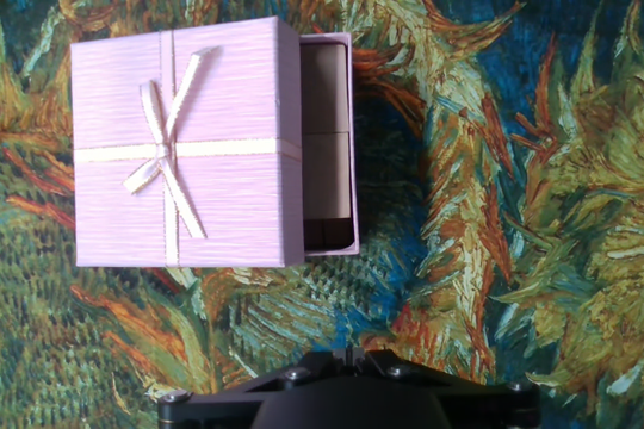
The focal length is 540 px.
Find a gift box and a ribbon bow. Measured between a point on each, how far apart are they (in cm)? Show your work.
Gift box: pixel (214, 103), depth ≈ 33.4 cm
Ribbon bow: pixel (158, 166), depth ≈ 34.5 cm
Gap across the image ≈ 5.4 cm
Depth gap = 34.5 - 33.4 = 1.1 cm
Total distance = sqrt(gap across the image^2 + depth gap^2) = sqrt(5.4^2 + 1.1^2) = 5.5 cm
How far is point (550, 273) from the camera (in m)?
0.429
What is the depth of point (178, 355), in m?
0.429
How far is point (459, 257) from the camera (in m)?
0.428
